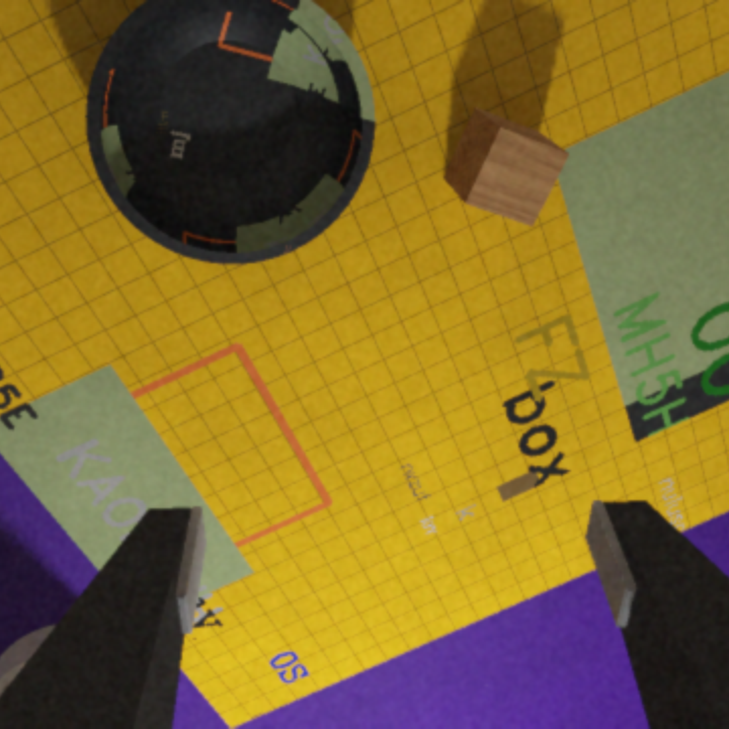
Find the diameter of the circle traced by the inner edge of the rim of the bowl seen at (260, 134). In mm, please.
88 mm

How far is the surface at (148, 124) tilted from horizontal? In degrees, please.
36°

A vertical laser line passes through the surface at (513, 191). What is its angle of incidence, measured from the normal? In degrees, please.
0°

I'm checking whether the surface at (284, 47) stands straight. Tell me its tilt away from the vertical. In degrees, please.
53°

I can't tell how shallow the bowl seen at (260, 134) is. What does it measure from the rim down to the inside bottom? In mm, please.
27 mm

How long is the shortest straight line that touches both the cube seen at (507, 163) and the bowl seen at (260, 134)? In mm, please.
40 mm

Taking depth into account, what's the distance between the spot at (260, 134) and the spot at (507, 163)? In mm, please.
91 mm

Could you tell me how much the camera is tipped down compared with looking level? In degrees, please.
58°

